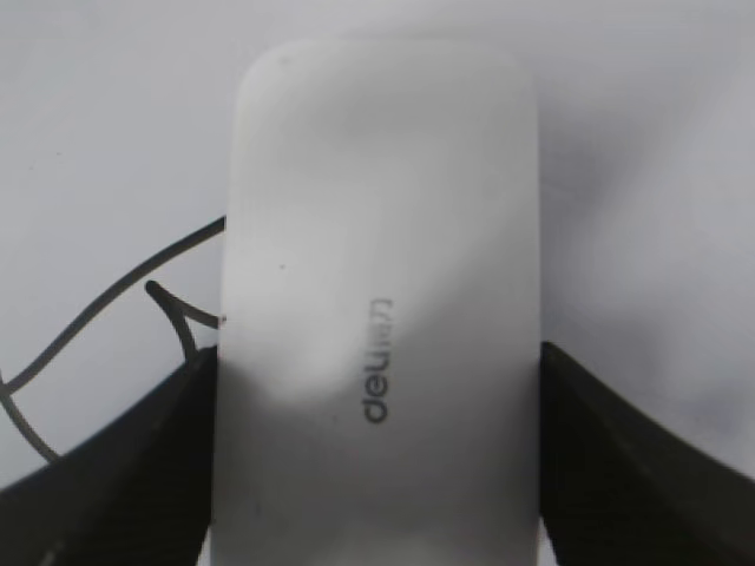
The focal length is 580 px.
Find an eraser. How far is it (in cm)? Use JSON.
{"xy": [378, 296], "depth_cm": 10.4}
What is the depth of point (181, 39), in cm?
16.4
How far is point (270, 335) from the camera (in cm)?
10.3
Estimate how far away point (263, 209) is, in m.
0.11
